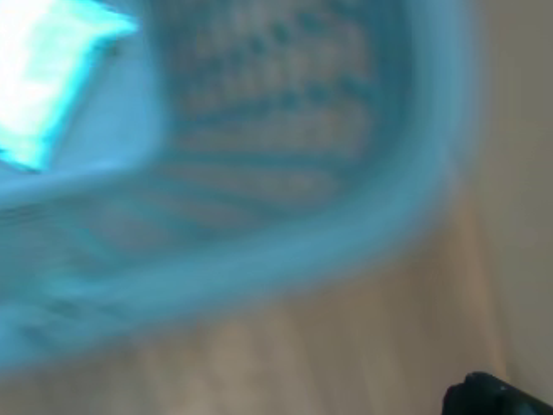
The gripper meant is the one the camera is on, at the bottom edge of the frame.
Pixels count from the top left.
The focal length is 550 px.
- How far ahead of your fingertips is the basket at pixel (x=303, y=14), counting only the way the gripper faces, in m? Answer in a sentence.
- The axial distance from the jaws to the basket at pixel (x=303, y=14) is 0.202 m.
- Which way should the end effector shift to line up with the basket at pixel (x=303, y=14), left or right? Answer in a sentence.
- With the gripper as reference, the basket at pixel (x=303, y=14) sits to the right.
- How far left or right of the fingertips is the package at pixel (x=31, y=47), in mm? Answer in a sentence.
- The left/right displacement of the package at pixel (x=31, y=47) relative to the tool tip is 111 mm left.
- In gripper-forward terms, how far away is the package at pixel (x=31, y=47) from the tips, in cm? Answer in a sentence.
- The fingertips would draw even with the package at pixel (x=31, y=47) after a forward move of 30.0 cm.
